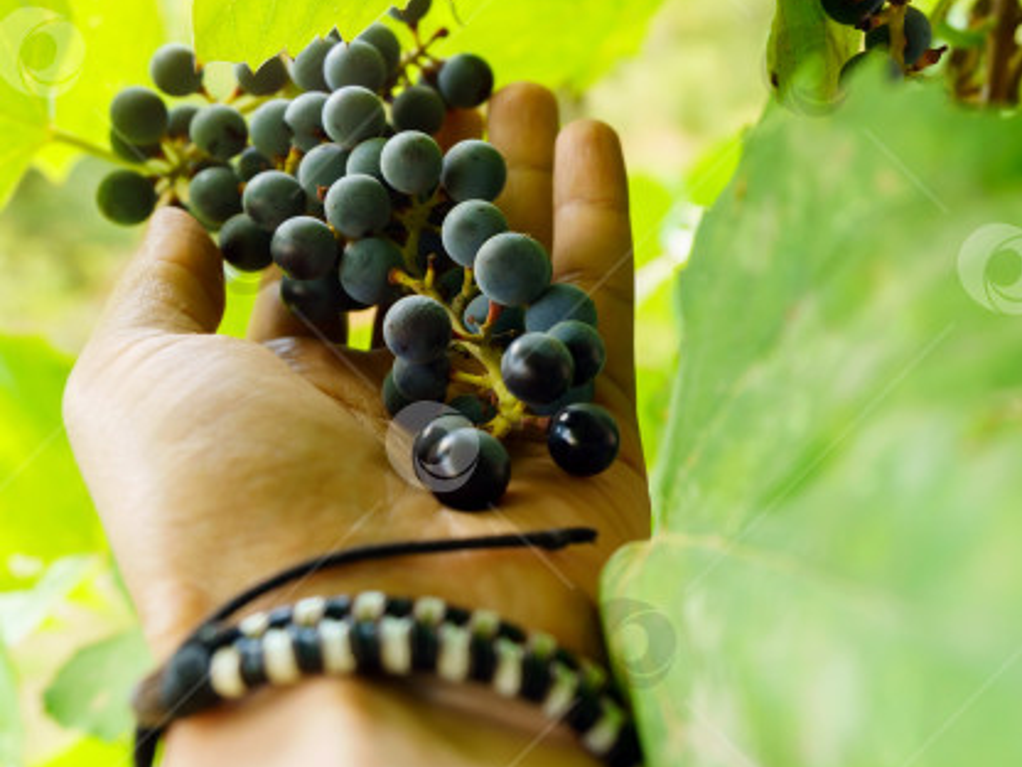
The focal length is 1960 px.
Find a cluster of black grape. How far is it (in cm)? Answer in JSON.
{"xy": [379, 234], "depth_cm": 30.8}
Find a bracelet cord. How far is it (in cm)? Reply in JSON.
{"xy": [377, 657], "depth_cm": 26.2}
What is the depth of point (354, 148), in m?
0.31
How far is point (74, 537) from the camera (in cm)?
39.4
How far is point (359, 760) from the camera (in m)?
0.25
